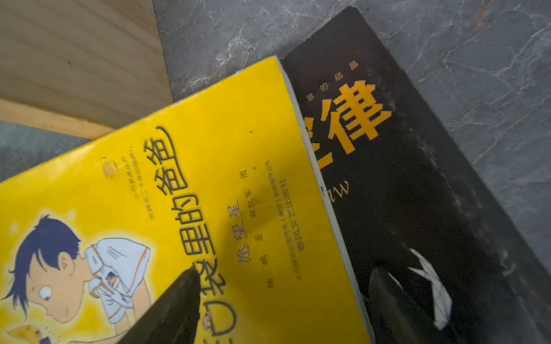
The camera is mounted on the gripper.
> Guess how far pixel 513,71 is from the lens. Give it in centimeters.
9.7 cm, roughly.
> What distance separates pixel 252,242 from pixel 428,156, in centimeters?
I get 7.9 cm.
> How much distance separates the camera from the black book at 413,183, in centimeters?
Maybe 9.7 cm.
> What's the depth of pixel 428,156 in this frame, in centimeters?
9.5 cm, roughly.
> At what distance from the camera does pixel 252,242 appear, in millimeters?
107 mm, roughly.
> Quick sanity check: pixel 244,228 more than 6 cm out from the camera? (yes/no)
yes
